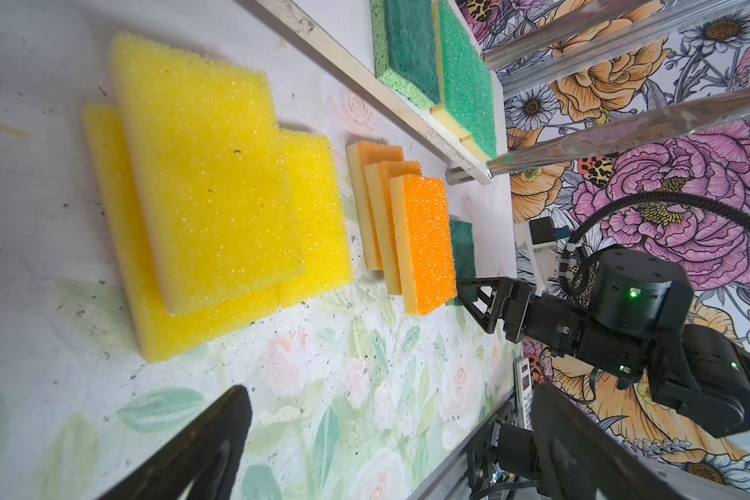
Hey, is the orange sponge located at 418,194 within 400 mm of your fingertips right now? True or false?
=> True.
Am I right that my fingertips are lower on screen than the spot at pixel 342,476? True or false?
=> False.
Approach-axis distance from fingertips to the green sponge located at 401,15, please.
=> ~208 mm.
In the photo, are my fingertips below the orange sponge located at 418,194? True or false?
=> True.
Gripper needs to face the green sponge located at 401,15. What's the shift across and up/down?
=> Right: 10 mm, up: 131 mm.
